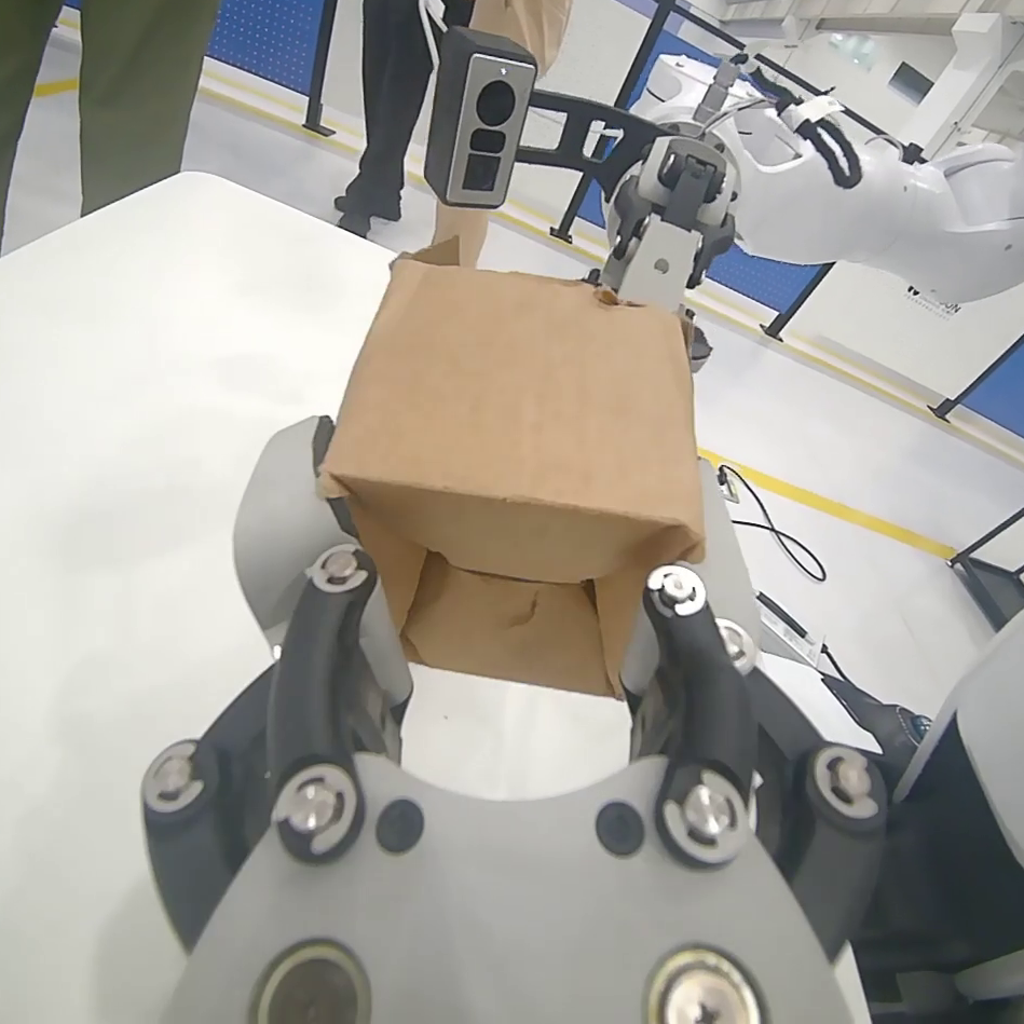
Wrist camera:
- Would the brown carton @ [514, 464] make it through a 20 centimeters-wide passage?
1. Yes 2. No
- 1
